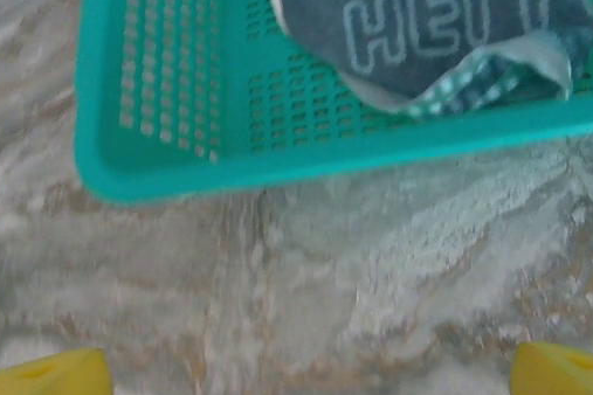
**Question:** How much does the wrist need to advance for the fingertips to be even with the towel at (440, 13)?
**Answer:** About 21.3 cm.

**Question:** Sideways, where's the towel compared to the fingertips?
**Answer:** Right by 7.8 cm.

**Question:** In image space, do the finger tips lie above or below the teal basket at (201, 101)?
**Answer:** Below.

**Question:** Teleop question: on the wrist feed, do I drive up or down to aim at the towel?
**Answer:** Up.

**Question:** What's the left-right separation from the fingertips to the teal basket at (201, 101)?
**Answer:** Left by 6.7 cm.

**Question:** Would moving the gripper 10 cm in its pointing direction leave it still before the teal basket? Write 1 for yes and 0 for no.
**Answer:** 1

